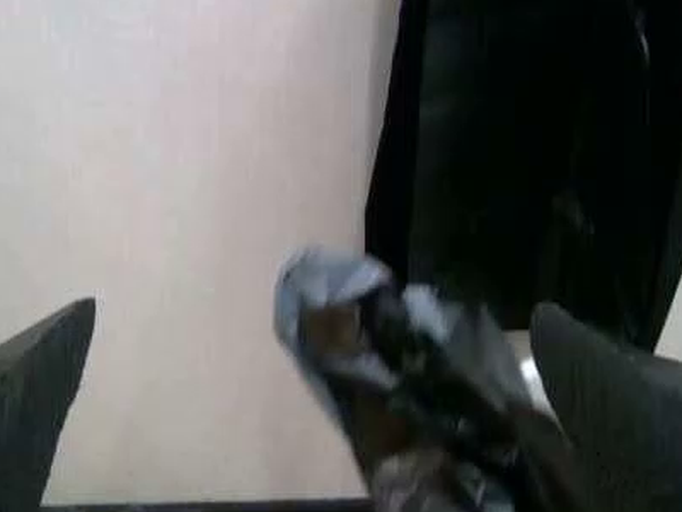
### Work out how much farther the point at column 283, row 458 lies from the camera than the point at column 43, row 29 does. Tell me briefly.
Approximately 7 inches.

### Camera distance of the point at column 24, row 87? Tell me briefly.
It's roughly 17 inches from the lens.

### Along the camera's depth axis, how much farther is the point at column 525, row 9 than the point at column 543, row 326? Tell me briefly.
Just about 12 inches.

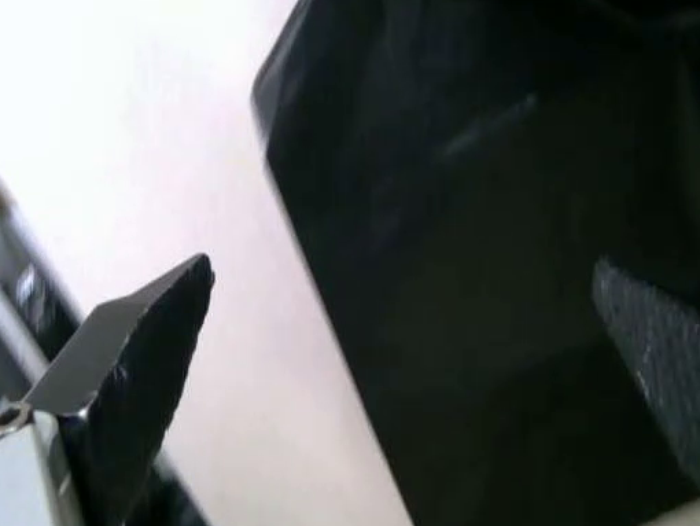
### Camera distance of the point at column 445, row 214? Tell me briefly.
It's roughly 10 inches from the lens.

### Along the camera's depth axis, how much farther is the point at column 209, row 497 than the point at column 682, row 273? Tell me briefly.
Just about 15 inches.

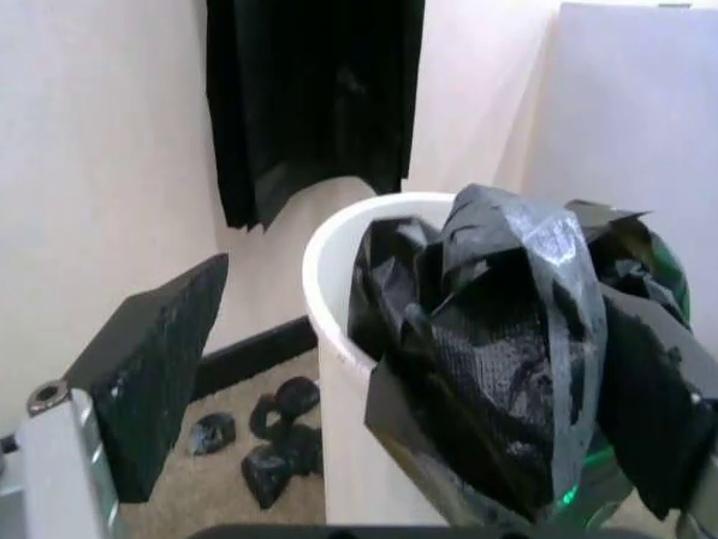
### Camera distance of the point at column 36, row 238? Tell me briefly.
It's roughly 15 inches from the lens.

